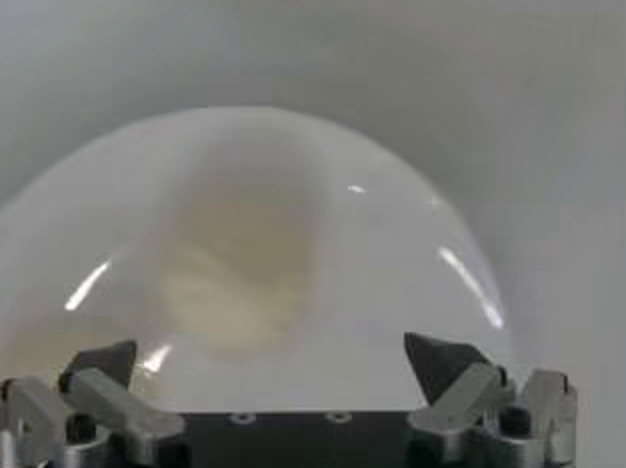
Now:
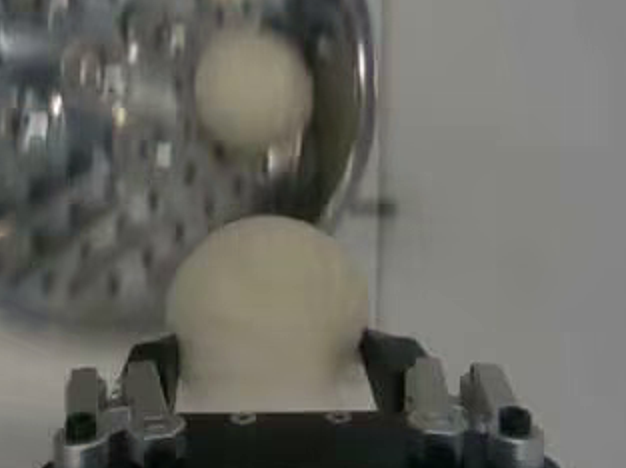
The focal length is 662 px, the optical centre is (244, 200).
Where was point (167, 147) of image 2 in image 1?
out of view
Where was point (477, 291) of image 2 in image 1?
out of view
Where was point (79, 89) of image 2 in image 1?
out of view
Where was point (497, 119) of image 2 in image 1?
out of view
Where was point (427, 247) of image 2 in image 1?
out of view
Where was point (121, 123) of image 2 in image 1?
out of view
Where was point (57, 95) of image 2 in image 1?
out of view
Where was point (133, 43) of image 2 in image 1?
out of view
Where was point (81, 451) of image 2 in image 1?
on the gripper
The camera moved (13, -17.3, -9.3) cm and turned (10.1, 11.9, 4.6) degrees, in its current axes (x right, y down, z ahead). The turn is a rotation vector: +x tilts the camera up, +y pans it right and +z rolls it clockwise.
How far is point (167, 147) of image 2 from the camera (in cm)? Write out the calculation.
Same point in image 1: out of view, so can't triangulate
Estimated depth ≈ 39.1 cm
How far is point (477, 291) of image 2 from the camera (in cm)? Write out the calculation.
Same point in image 1: out of view, so can't triangulate
Estimated depth ≈ 50.9 cm
